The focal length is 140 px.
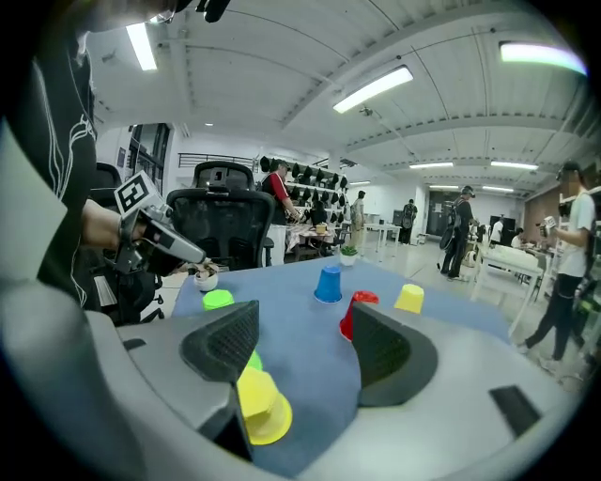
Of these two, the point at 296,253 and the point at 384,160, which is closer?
the point at 296,253

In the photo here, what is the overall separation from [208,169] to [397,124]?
11.376 ft

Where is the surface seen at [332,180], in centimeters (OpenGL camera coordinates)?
(66.1, 123.0, -303.0)

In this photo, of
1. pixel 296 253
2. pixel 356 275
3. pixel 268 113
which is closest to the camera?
pixel 356 275

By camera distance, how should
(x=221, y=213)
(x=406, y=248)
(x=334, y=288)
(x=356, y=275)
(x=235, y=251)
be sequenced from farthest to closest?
1. (x=406, y=248)
2. (x=235, y=251)
3. (x=221, y=213)
4. (x=356, y=275)
5. (x=334, y=288)

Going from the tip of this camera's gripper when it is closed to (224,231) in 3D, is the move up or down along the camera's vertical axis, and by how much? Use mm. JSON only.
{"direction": "up", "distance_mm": 74}

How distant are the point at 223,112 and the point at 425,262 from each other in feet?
18.461

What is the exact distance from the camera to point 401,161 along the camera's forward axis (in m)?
3.831

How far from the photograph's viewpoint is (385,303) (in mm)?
321

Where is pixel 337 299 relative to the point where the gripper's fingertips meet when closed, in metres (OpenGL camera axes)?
(0.094, -0.109, -0.231)

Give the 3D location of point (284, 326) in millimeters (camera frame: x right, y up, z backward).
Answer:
(-38, -180, -251)

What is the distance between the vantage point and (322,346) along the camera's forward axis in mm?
209

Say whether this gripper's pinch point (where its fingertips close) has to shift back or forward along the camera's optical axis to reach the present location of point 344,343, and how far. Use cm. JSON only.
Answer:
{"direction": "forward", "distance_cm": 10.7}

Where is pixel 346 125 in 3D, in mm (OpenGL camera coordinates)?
(945, 2447, -2615)

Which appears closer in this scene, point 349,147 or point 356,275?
point 356,275

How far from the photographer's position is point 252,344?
78mm

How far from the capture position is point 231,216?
2.140 feet

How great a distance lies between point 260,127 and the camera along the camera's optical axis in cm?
290.7

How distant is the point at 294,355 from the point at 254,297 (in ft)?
0.615

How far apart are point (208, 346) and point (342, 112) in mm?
2650

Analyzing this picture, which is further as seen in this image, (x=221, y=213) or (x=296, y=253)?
(x=296, y=253)

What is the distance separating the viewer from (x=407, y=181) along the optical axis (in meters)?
4.496

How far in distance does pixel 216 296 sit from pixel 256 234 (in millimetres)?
564

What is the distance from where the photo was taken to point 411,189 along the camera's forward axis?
4.390 metres

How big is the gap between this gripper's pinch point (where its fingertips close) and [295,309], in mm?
230

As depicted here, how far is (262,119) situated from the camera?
258.9cm

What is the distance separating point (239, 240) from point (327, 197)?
2.546 m
